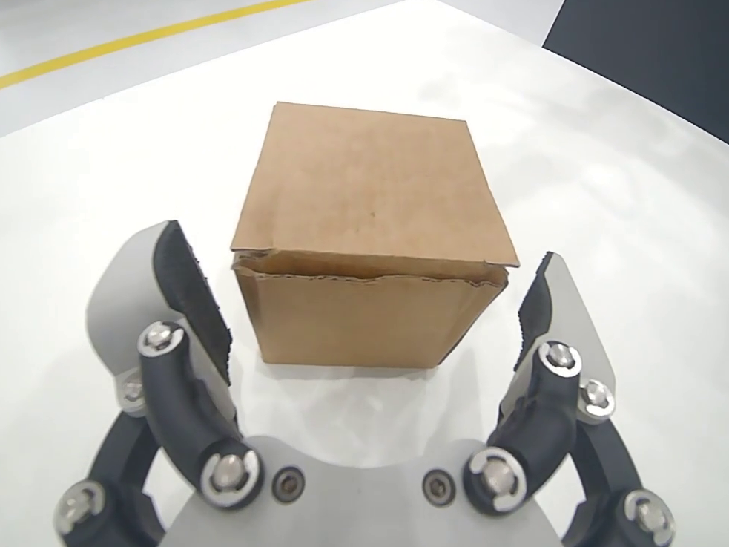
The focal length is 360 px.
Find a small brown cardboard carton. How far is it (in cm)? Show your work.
Position in the image: (373, 246)
Opposite edges: (235, 231), (510, 241)
Apparent size = √((510 − 235)² + (241 − 231)²) = 275 px
Physical size ≈ 8.0 cm
Distance from the camera = focal length × physical size / apparent size = 360 × 8.0 / 275 = 10.5 cm
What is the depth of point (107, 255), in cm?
18.3
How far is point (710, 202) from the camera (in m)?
0.268
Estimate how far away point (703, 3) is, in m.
0.626
